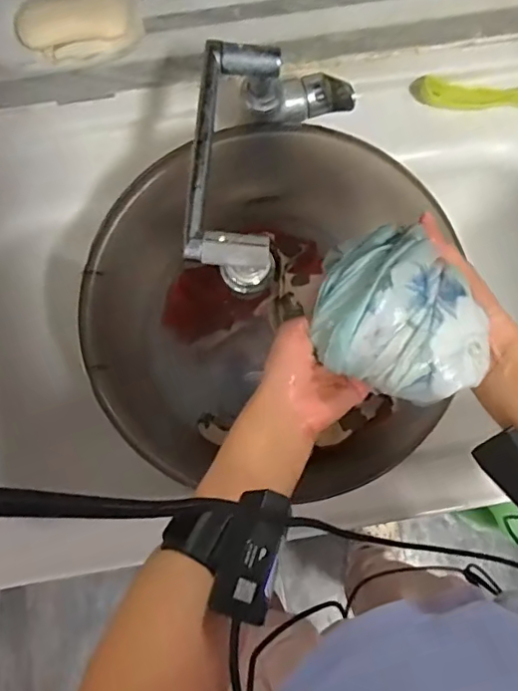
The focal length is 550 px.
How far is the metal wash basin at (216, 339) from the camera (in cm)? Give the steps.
Edges: (92, 242), (458, 242)
Physical span ≈ 38.7 cm
Span in the image = 458 - 92 = 366 px
Distance from the camera = focal length · physical span / span in the image = 550 · 38.7 / 366 = 58.2 cm
